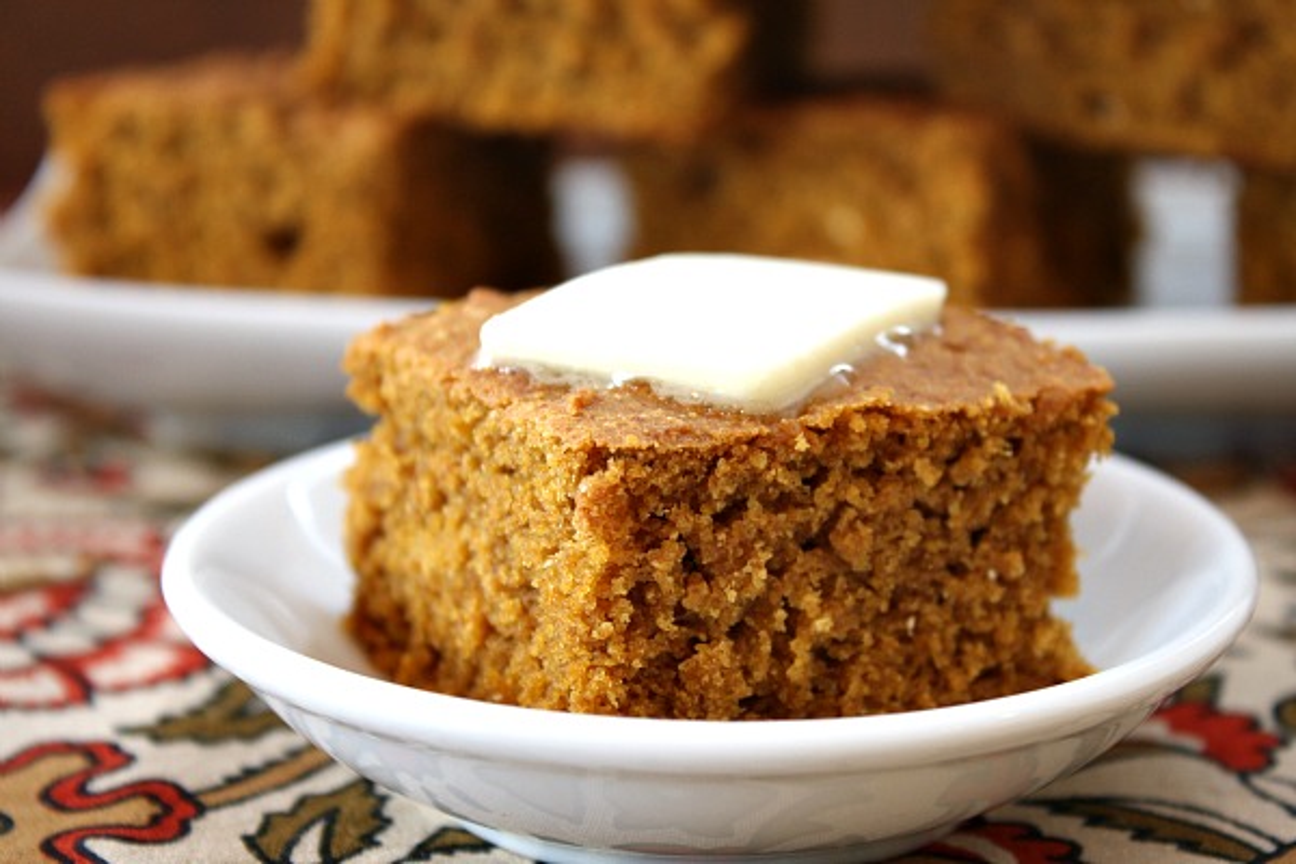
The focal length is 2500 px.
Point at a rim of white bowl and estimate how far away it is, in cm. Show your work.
Pixel: (698, 737)
Edges: (180, 625), (1191, 677)
Span in pixels = sqrt((1191 - 180)^2 + (677 - 625)^2) = 1012 px
Actual span: about 9.7 cm
Depth = focal length * actual span / span in pixels = 2500 * 9.7 / 1012 = 24.0 cm
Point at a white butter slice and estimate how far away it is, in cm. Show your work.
Pixel: (713, 327)
Edges: (484, 340), (938, 314)
Span in pixels = sqrt((938 - 484)^2 + (340 - 314)^2) = 455 px
Actual span: about 5.0 cm
Depth = focal length * actual span / span in pixels = 2500 * 5.0 / 455 = 27.5 cm
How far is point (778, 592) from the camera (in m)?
0.266
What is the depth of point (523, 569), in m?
0.270
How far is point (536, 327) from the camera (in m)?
0.273
